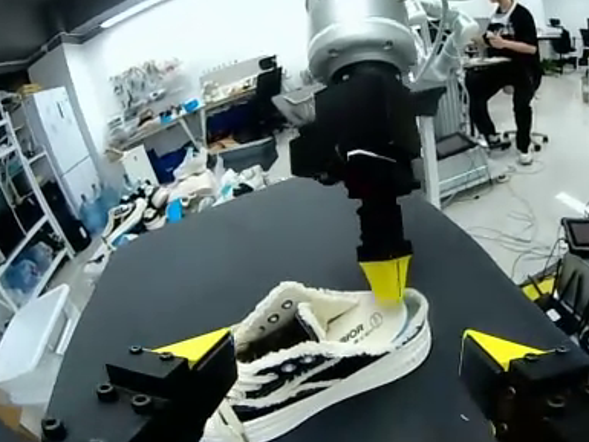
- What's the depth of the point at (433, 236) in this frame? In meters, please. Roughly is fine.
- 0.42 m
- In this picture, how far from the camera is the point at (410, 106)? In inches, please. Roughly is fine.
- 11 in
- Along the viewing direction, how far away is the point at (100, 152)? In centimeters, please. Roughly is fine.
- 400 cm
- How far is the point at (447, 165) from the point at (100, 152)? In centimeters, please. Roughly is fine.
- 443 cm
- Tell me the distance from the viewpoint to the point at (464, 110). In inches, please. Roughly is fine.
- 67 in
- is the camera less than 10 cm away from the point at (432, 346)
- no
